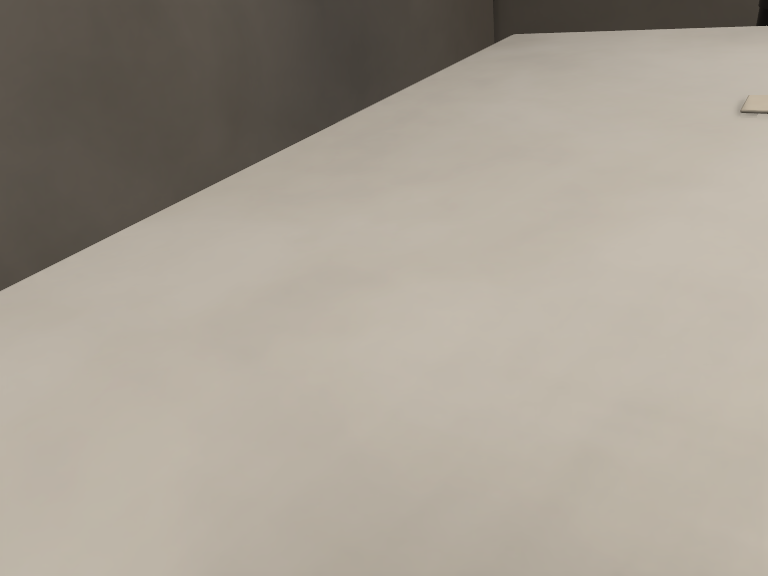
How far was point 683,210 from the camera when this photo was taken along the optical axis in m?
0.349

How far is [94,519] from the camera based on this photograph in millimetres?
211

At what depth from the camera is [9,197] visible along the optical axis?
105.2 centimetres

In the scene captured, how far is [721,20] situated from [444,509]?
2343mm

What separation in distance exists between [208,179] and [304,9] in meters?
0.532

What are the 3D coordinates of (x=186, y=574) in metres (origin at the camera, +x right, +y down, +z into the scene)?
(-0.063, 0.091, 0.187)

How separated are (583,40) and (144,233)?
64.9 centimetres

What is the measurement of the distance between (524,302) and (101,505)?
201 millimetres

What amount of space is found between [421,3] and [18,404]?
1.979 m

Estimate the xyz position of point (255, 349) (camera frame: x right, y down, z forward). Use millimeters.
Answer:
(-62, 30, 287)

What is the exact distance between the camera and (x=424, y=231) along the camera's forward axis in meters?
0.371

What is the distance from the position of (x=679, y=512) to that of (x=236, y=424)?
16.4 centimetres

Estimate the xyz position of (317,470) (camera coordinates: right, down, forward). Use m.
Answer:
(-0.024, 0.067, 0.216)

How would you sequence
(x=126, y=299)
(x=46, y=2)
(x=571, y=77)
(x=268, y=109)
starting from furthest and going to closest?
(x=268, y=109), (x=46, y=2), (x=571, y=77), (x=126, y=299)

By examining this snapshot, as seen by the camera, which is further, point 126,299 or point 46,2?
point 46,2

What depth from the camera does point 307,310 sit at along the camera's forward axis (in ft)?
1.019

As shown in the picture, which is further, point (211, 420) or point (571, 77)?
point (571, 77)

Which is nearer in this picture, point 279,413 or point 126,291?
point 279,413

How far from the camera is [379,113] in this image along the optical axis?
0.622 meters

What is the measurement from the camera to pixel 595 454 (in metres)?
0.206

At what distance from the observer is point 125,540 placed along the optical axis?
20.1 centimetres

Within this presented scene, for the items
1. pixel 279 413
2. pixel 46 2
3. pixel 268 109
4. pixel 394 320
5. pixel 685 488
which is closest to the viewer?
pixel 685 488

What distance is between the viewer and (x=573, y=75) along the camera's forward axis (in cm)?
64.9
